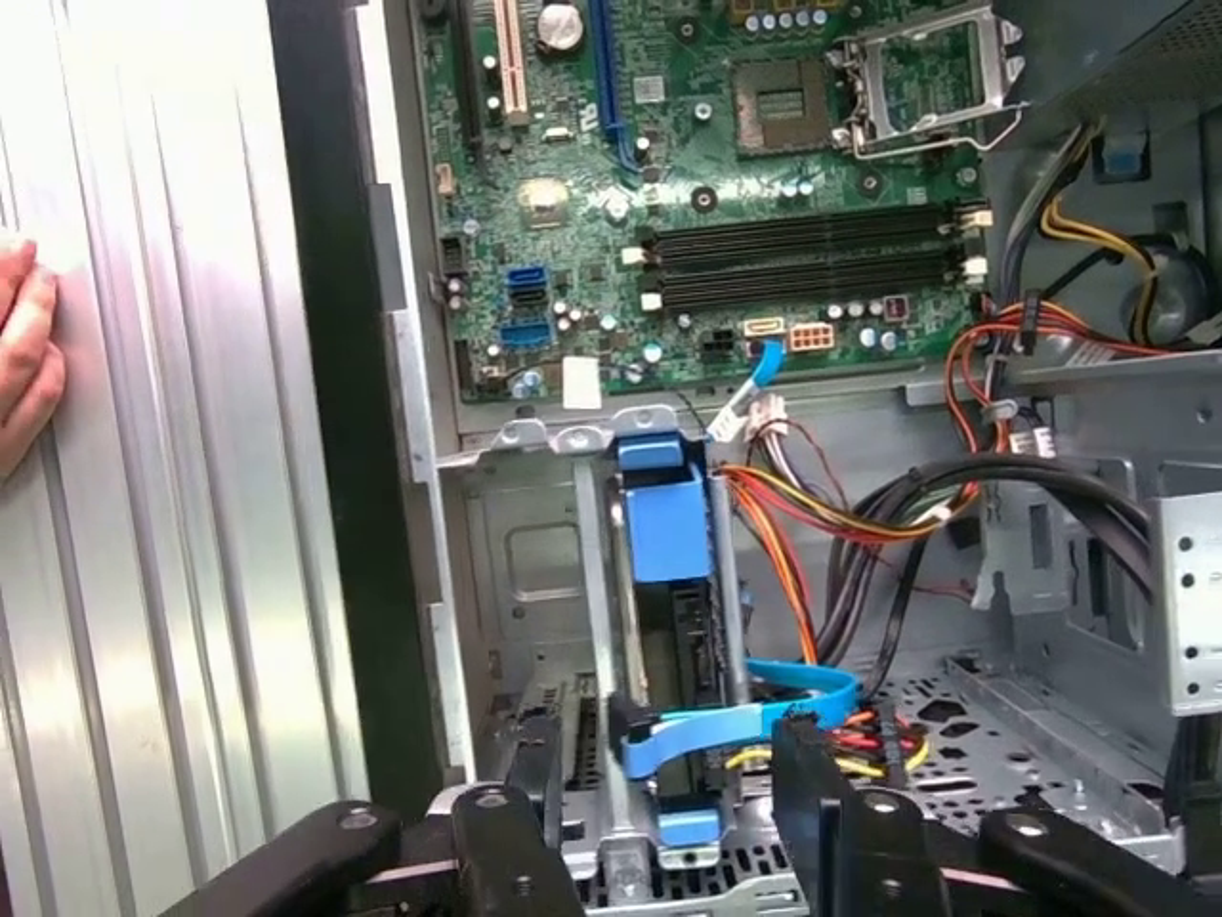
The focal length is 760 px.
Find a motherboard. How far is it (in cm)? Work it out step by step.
Pixel: (659, 201)
Opposite edges: (438, 203), (980, 203)
Apparent size = 980 − 438 = 542 px
True size ≈ 24.5 cm
Distance from the camera = focal length × true size / apparent size = 760 × 24.5 / 542 = 34.4 cm
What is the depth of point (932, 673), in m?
0.370
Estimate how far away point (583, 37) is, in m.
0.341
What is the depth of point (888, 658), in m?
0.351
